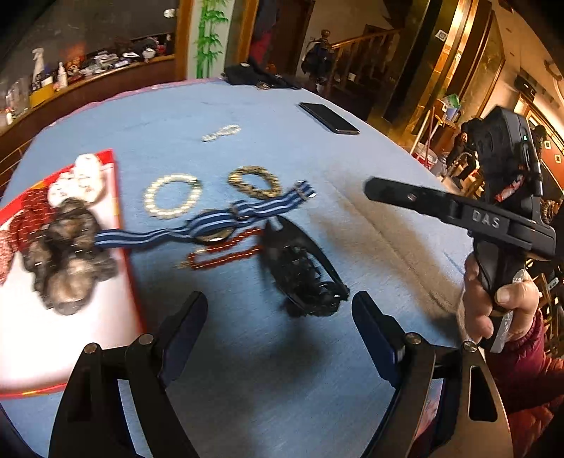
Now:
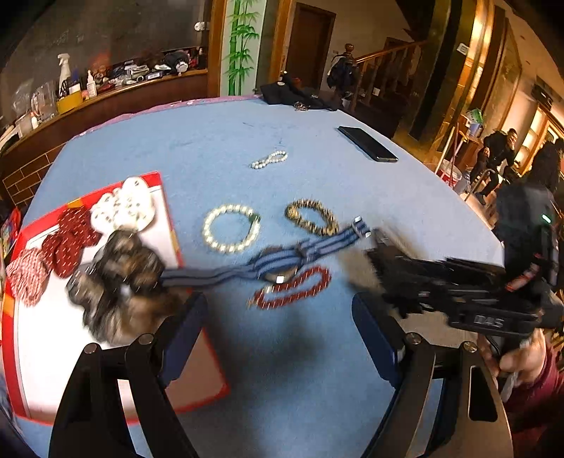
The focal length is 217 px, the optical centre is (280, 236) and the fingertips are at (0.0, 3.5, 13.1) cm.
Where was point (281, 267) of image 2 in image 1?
[214, 227]
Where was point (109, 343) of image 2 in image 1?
[54, 307]
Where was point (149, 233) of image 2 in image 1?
[99, 205]
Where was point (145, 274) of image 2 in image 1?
[84, 236]
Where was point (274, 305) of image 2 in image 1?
[207, 266]
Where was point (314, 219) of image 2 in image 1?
[256, 183]
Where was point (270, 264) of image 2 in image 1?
[204, 225]
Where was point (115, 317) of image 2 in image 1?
[59, 279]
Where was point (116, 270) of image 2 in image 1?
[58, 232]
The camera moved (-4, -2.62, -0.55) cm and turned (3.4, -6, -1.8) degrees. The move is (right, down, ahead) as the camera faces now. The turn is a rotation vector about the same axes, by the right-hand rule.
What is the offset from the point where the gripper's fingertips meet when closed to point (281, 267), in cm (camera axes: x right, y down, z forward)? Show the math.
In image 1: (214, 227)
Lens distortion: small
Without the rotation = (214, 227) rotated by (-3.4, 6, 1.8) degrees = (238, 238)
Shift in x = 238 - 281 = -43 px
Pixels from centre = 238 - 280 = -42 px
Depth = (focal length · move right - pixels from centre · move ahead) / shift = (217 · (-4) - (-42) · (-0.55)) / (-43) = (-868 - 23.1) / (-43) = -891.1 / (-43) = 20.7 cm
Right of the camera = (x - centre x) · depth / focal length = (281 - 280) · 20.7 / 217 = 0.1 cm
Down from the camera = (y - centre y) · depth / focal length = (267 - 236) · 20.7 / 217 = 3.0 cm
Offset = (right, down, depth) - fingertips = (0.1, 3.0, 20.7) - (0.0, 3.5, 13.1) = (0.1, -0.5, 7.6) cm
Between the fingers? no
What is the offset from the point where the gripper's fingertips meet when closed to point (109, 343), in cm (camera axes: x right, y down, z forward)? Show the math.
In image 1: (54, 307)
Lens distortion: too large to triangulate
Estimated depth ≈ 11.4 cm
Right of the camera ≈ -13.4 cm
Down from the camera ≈ 8.4 cm
Offset = (right, down, depth) - fingertips = (-13.4, 8.4, 11.4) - (0.0, 3.5, 13.1) = (-13.4, 4.9, -1.7) cm
Between the fingers? no
